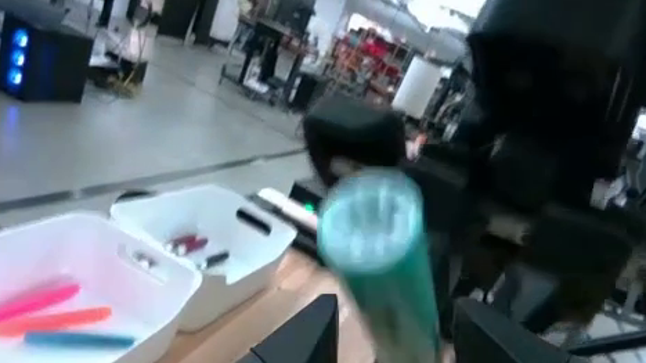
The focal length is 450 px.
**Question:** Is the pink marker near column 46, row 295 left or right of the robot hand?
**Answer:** Left.

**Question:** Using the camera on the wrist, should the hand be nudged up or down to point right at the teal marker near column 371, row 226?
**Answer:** Up.

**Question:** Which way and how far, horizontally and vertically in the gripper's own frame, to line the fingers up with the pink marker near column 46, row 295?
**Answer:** 0.297 meters left and 0.126 meters down.

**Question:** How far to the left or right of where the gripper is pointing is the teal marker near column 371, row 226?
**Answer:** 0.009 meters left.

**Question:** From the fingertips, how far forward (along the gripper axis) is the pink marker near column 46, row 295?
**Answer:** Approx. 0.262 meters.

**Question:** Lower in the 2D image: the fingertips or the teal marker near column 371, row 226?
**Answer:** The fingertips.

